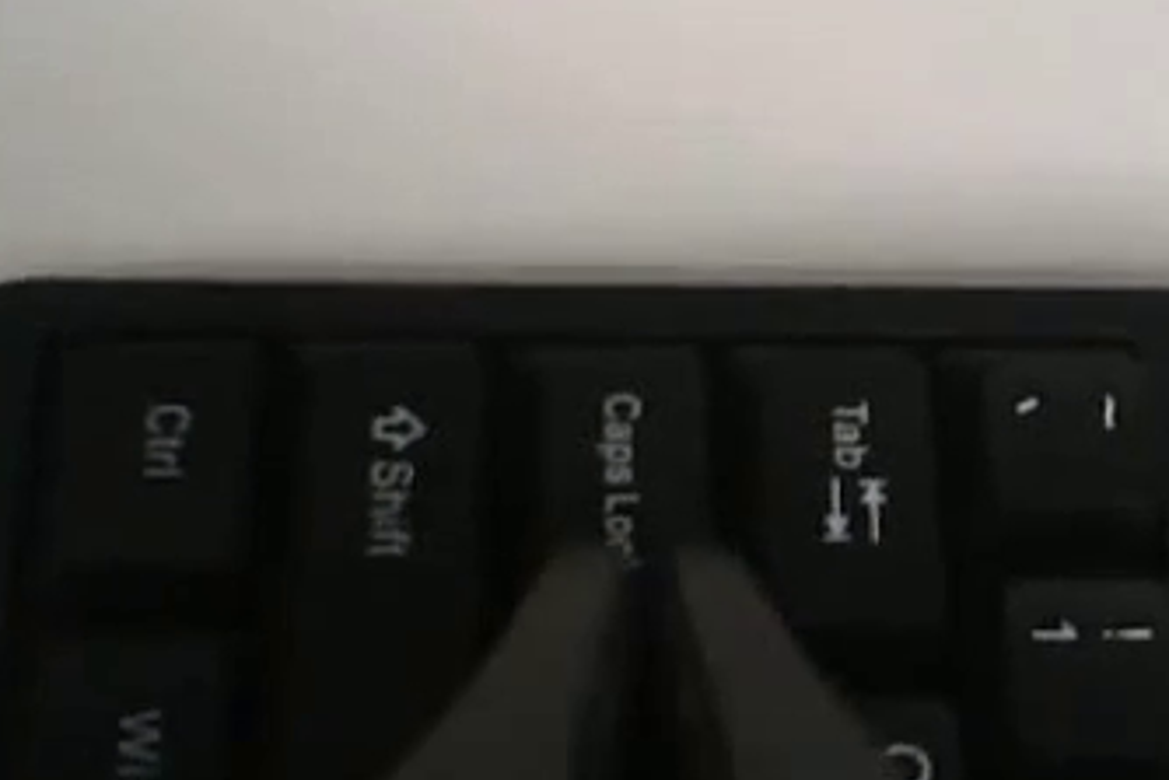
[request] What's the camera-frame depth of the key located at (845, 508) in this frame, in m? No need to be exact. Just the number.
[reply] 0.14
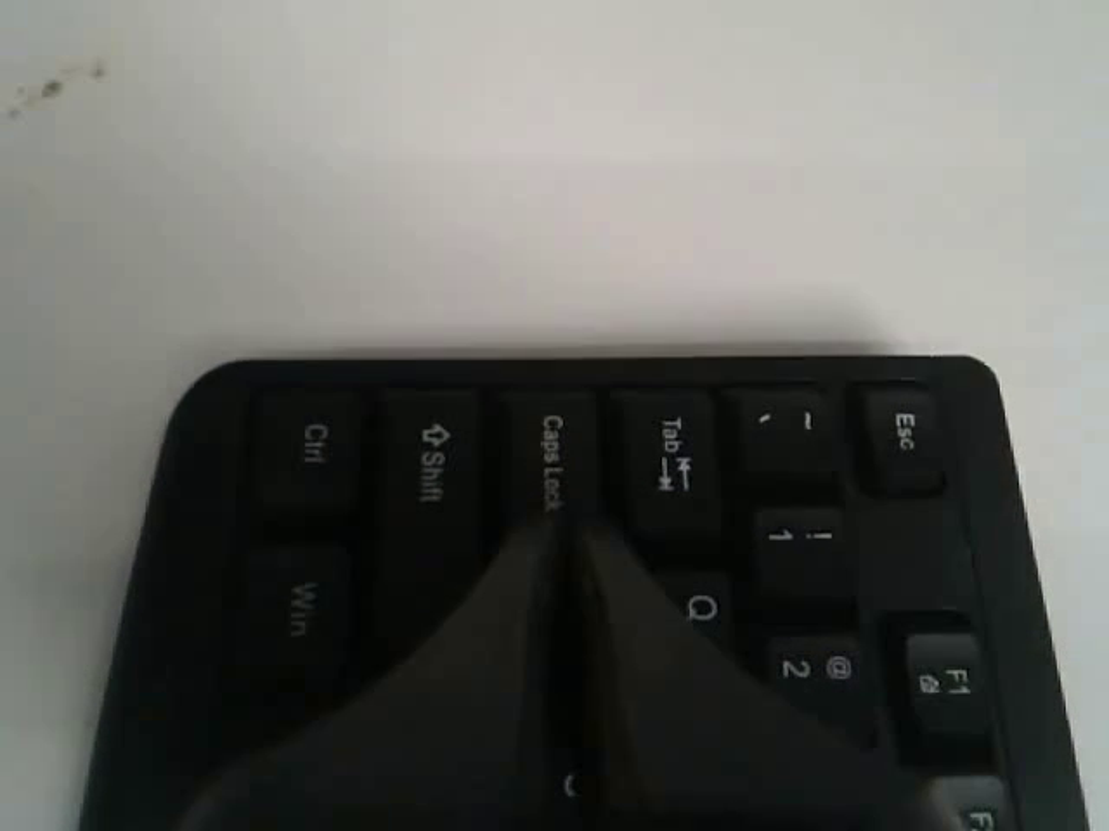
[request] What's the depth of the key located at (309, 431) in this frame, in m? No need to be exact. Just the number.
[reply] 0.14
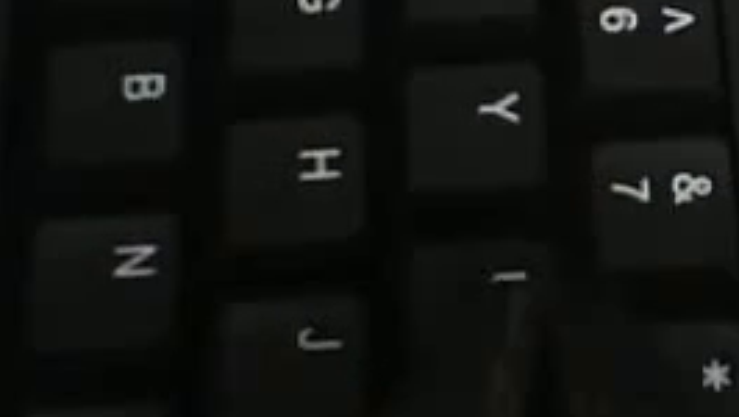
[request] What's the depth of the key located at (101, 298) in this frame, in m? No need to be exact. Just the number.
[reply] 0.14
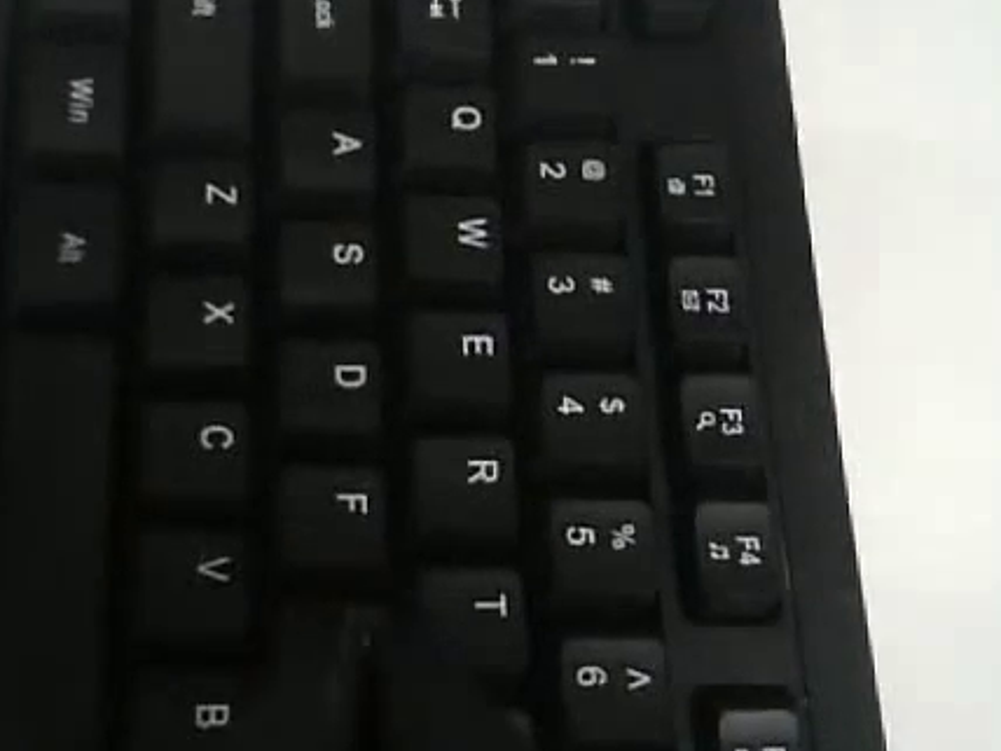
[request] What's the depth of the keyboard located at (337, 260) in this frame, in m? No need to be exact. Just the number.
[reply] 0.17
